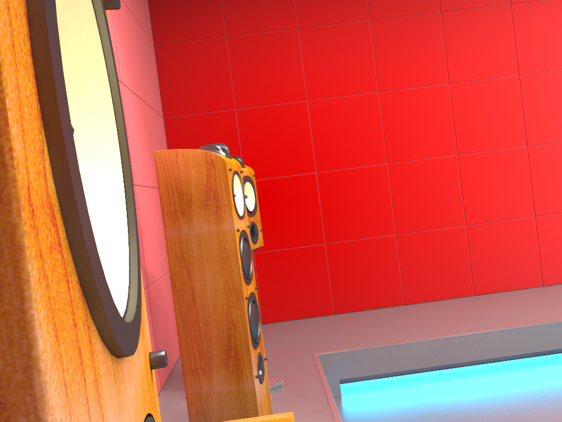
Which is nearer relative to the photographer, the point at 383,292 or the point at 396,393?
the point at 396,393

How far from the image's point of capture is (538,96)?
11.2 feet

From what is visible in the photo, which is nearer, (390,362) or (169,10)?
(390,362)

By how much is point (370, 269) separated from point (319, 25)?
1.73 metres

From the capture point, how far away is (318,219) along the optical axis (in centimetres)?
338

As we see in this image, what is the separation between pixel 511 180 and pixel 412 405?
1.83 metres

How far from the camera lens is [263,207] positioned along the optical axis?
11.1ft

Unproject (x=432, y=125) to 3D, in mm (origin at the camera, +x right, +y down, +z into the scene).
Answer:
(1057, -597, 3403)

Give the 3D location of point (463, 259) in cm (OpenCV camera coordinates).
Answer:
(128, 34, 343)

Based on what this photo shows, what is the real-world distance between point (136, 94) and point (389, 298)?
2.13 meters

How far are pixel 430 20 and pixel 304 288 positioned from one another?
2056 mm

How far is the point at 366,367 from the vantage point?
2606 mm

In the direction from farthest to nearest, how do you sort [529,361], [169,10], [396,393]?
[169,10], [529,361], [396,393]

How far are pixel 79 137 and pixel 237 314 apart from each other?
1.35 m

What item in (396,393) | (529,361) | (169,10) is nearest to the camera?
(396,393)

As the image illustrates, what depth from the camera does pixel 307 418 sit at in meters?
1.86

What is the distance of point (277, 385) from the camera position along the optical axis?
220cm

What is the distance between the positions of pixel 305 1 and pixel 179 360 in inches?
97.8

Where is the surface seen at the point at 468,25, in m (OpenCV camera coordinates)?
(1.31, -1.30, 3.40)

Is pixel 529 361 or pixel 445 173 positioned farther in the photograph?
pixel 445 173

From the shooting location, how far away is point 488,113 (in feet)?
11.2

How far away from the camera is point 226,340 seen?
4.99 feet

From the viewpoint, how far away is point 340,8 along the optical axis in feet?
11.0
